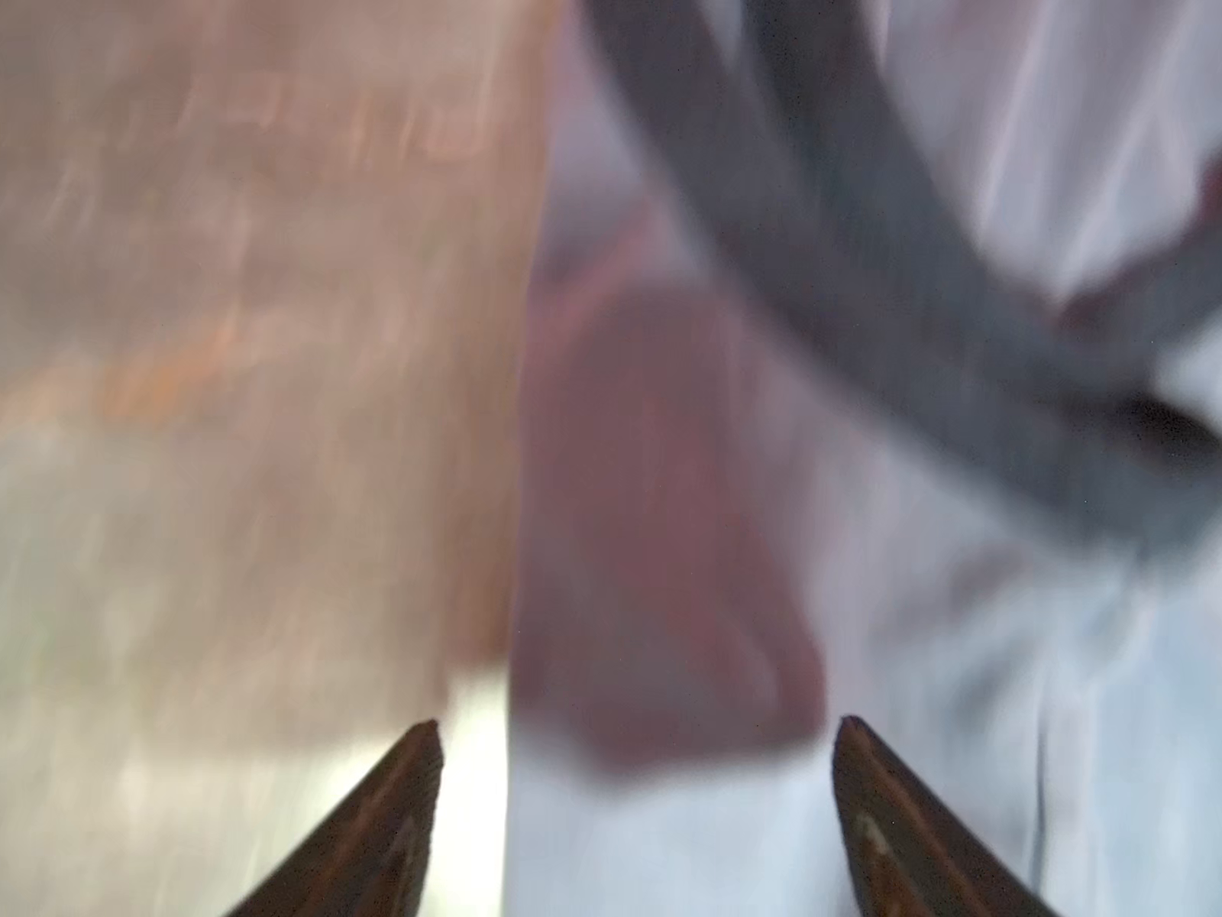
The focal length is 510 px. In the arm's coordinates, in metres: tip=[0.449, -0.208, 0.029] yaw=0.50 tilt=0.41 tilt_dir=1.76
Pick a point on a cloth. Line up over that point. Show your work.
Cloth: at (1133, 717)
Where the gripper would land: (630, 703)
Error right in the picture: about 0.107 m
Error up in the picture: about -0.005 m
Picture right, in the arm's axes = (cos(yaw), sin(yaw)) = (cos(0.50), sin(0.50)) = (0.878, 0.479)
Picture up, in the arm's axes = (-sin(yaw), cos(yaw)) = (-0.479, 0.878)
Move = error right * picture right + error up * picture up = 0.107 * (0.878, 0.479) + (-0.005) * (-0.479, 0.878) = (0.096, 0.047) m
New position = tip + move = (0.449, -0.208) + (0.096, 0.047) = (0.545, -0.161) m
Distance to move = sqrt(0.096^2 + 0.047^2) = 0.107 m
Lined up to begin with (within 0.02 m)? 0.107 >= 0.02, so no
